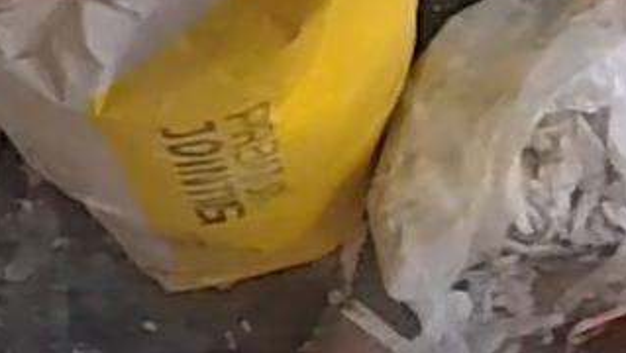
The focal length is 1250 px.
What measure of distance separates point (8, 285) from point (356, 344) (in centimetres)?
21.9

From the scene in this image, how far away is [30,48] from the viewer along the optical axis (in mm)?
559

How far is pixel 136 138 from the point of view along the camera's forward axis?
57.6 centimetres

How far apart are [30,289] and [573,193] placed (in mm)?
333

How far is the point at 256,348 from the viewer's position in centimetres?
76.0

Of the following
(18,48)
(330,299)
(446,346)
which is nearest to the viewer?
(18,48)

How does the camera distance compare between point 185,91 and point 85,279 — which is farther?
point 85,279

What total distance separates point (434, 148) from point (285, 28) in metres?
0.18

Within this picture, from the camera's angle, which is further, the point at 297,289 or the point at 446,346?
the point at 297,289

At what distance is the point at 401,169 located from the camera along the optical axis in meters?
0.70

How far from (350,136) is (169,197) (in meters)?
0.11

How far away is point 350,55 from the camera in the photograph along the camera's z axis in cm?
63.4

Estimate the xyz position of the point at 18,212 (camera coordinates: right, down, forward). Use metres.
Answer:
(-0.181, 0.022, 0.785)

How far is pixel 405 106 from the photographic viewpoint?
72.5cm

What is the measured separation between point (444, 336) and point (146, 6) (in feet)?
0.80

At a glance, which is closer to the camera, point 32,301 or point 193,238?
point 193,238

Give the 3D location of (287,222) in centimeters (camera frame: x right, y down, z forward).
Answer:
(-1.4, 2.6, 71.3)

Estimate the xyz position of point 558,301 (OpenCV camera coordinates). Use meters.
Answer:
(0.144, 0.073, 0.731)

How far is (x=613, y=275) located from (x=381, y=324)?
138 mm

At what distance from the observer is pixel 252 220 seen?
70.3 cm

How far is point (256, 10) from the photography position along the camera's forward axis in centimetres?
55.3

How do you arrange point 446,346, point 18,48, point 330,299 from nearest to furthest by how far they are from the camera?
point 18,48 < point 446,346 < point 330,299

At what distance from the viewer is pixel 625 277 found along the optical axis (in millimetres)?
723
